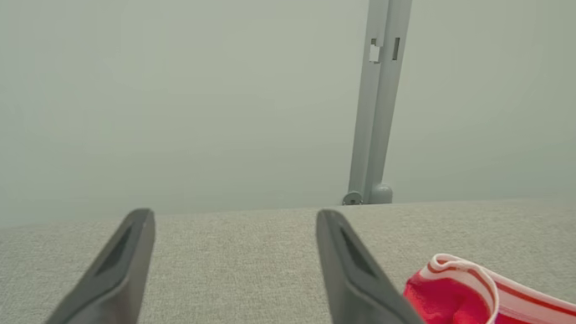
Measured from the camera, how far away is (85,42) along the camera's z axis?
1.977ft

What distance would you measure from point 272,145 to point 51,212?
420 mm

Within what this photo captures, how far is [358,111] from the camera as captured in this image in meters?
0.728

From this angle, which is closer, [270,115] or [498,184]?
[270,115]

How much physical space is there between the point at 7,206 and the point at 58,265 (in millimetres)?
462

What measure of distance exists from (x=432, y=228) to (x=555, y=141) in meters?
0.558

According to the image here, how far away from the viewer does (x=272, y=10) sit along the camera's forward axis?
64.1 cm

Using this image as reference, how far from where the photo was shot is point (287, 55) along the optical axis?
2.196 ft

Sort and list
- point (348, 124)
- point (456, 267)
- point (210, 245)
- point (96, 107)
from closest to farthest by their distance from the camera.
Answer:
1. point (456, 267)
2. point (210, 245)
3. point (96, 107)
4. point (348, 124)

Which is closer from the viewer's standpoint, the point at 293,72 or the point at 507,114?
the point at 293,72

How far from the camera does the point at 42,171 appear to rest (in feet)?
2.156

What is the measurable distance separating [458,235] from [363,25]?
15.66 inches

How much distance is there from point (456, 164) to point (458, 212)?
388 mm

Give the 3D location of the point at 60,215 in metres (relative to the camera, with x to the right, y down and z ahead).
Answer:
(-0.412, 0.095, 0.690)

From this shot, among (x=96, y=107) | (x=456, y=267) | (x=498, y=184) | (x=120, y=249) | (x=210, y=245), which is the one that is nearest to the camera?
(x=120, y=249)

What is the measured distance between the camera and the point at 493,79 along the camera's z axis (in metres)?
0.760

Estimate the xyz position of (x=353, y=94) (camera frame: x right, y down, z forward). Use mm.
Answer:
(106, -111, 714)

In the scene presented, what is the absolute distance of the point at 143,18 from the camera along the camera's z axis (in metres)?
0.608

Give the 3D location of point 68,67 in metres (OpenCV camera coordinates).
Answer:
(-0.340, -0.150, 0.609)

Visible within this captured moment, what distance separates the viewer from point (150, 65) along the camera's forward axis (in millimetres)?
634

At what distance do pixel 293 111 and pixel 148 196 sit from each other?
295 millimetres

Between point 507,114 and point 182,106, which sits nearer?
point 182,106

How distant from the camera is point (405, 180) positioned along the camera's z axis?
809 mm
